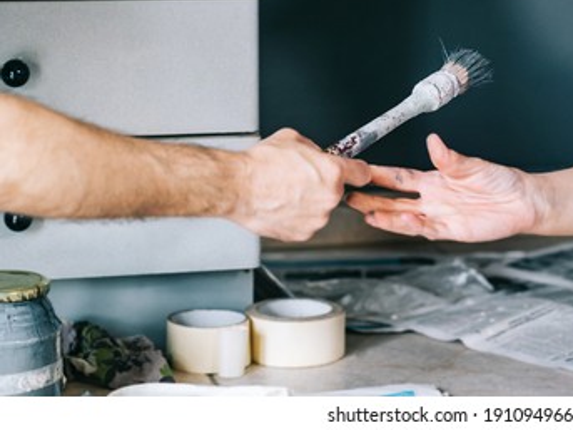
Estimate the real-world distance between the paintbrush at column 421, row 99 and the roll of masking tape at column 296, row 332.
They're about 33 cm apart.
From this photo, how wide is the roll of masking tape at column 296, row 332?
Around 9 cm, I'd say.
